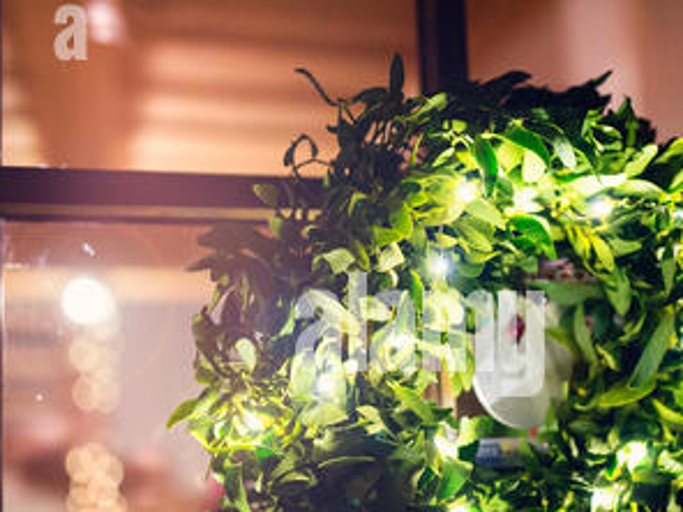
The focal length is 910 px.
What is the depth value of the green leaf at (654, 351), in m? Around 0.526 m.
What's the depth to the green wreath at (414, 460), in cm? The camera is 51.0 cm from the green wreath at (414, 460).
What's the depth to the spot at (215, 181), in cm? It's about 74.5 cm away.
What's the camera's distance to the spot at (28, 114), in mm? Looks like 752 mm.
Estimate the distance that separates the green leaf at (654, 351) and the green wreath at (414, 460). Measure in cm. I get 15.2 cm.
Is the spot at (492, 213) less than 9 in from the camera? No
